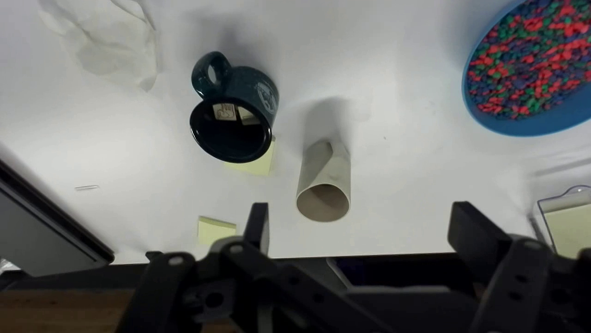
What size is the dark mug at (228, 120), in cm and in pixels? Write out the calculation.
True span ~ 12.3 cm
Edges: (221, 159), (239, 66)
Span in pixels = sqrt((239 - 221)**2 + (159 - 66)**2) = 95 px
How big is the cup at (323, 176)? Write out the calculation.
True span ~ 12.5 cm
Edges: (323, 139), (323, 221)
Span in pixels = 221 - 139 = 82 px
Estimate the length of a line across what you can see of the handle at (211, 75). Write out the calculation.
True span ~ 4.5 cm
Edges: (199, 60), (224, 90)
Span in pixels = sqrt((224 - 199)**2 + (90 - 60)**2) = 39 px
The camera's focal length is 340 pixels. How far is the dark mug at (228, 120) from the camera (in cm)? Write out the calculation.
Depth = focal length * true span / span in pixels = 340 * 12.3 / 95 = 44.0 cm
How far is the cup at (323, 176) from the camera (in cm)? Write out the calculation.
Depth = focal length * true span / span in pixels = 340 * 12.5 / 82 = 51.8 cm
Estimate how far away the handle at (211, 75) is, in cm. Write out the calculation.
Depth = focal length * true span / span in pixels = 340 * 4.5 / 39 = 39.2 cm
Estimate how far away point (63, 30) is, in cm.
44.3
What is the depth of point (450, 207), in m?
0.600
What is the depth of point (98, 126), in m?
0.561
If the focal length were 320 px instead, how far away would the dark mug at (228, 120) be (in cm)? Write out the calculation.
Depth = focal length * true span / span in pixels = 320 * 12.3 / 95 = 41.4 cm
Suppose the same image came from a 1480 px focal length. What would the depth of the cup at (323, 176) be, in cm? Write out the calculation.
Depth = focal length * true span / span in pixels = 1480 * 12.5 / 82 = 225.6 cm
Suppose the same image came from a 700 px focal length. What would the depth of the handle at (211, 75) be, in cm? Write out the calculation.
Depth = focal length * true span / span in pixels = 700 * 4.5 / 39 = 80.8 cm
